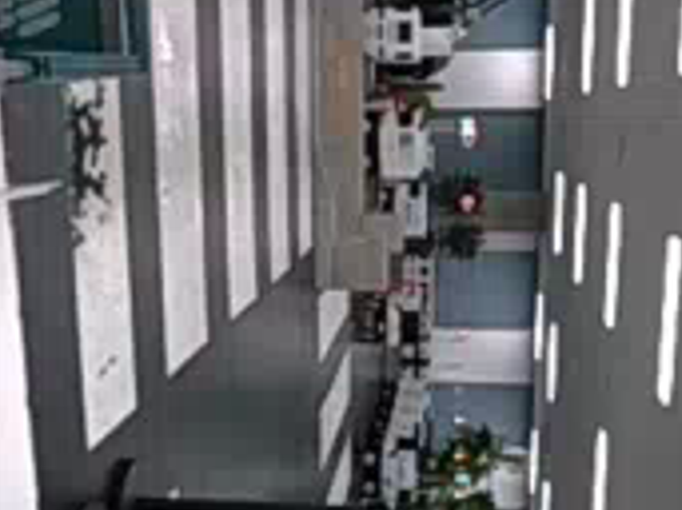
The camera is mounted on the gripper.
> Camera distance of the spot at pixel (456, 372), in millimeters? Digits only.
12045
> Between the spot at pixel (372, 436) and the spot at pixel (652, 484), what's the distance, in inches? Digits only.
177.8
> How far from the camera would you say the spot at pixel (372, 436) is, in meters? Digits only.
10.712
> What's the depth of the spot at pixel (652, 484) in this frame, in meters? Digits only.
6.705
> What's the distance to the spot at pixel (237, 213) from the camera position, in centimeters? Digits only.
432.0
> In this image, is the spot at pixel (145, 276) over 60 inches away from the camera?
yep
